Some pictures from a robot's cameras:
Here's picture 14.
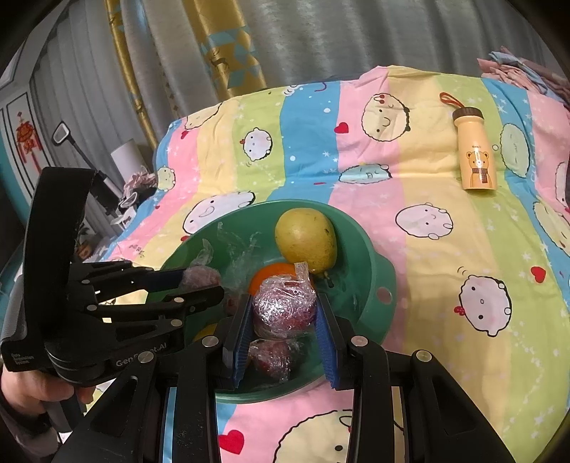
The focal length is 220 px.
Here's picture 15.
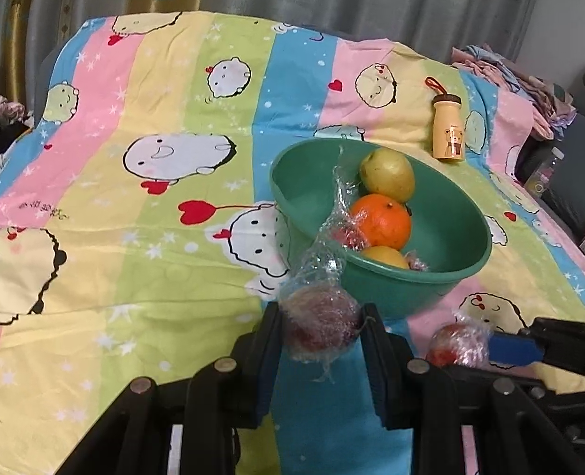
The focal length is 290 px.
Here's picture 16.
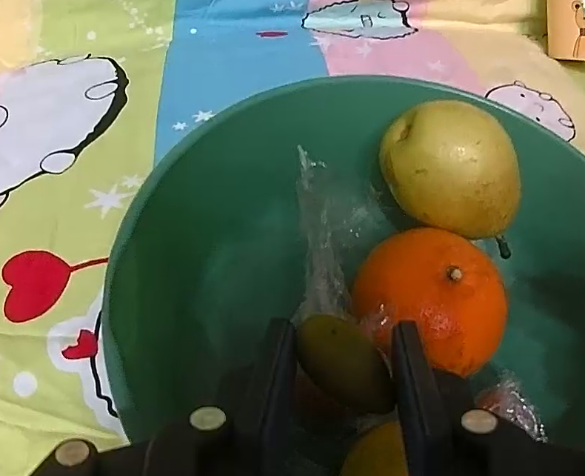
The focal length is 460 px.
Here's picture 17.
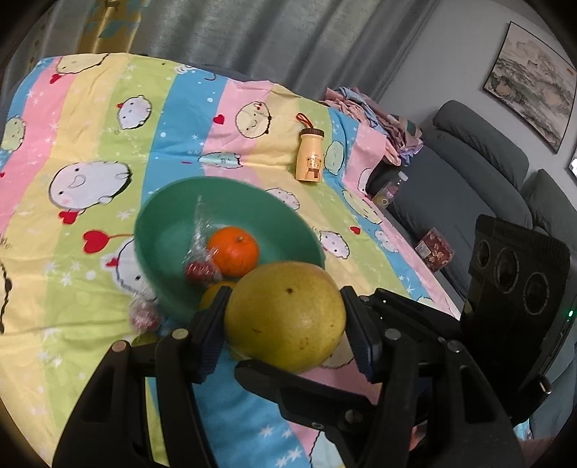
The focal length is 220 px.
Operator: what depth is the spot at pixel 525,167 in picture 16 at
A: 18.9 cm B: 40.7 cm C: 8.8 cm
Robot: A: 18.9 cm
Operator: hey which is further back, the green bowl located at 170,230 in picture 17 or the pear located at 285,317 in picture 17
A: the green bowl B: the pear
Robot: A: the green bowl
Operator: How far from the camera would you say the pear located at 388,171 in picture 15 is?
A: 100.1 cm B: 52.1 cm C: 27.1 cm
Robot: C: 27.1 cm
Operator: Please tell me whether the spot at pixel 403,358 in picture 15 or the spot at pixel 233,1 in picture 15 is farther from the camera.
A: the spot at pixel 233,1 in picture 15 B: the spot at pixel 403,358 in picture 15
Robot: A: the spot at pixel 233,1 in picture 15
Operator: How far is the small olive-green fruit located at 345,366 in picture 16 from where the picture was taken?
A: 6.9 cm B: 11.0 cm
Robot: B: 11.0 cm
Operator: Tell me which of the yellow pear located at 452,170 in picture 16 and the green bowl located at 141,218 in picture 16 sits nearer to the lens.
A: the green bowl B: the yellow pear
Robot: A: the green bowl
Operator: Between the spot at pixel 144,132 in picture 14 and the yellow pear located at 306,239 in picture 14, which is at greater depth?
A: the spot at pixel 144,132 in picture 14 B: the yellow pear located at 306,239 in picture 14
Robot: A: the spot at pixel 144,132 in picture 14
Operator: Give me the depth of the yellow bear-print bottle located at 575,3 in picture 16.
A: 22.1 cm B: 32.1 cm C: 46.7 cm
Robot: B: 32.1 cm
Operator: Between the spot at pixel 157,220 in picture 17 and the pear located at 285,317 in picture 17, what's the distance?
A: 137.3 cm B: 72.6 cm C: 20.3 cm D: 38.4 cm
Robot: C: 20.3 cm
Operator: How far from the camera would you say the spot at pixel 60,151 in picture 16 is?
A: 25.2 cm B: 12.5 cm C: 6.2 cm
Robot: A: 25.2 cm
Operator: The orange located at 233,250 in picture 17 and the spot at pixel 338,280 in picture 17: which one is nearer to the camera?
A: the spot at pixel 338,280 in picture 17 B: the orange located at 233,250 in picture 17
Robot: B: the orange located at 233,250 in picture 17
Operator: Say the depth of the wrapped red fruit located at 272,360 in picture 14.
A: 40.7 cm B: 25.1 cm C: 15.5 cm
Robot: C: 15.5 cm
